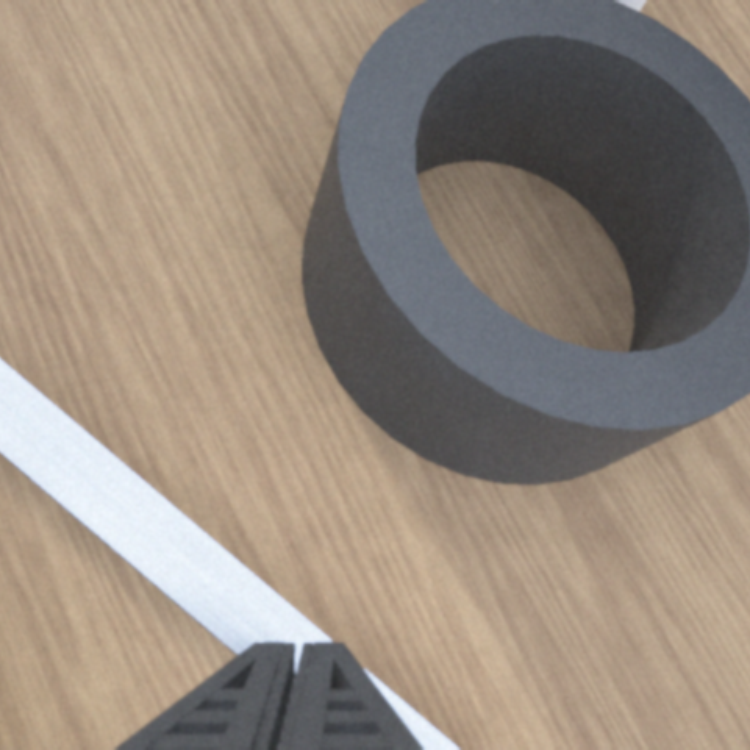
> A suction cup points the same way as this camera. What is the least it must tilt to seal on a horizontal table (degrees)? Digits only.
24
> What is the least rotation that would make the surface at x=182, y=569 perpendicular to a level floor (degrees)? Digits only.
90
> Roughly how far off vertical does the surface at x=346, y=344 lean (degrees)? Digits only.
0
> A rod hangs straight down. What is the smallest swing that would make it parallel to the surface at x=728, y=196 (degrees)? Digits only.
0
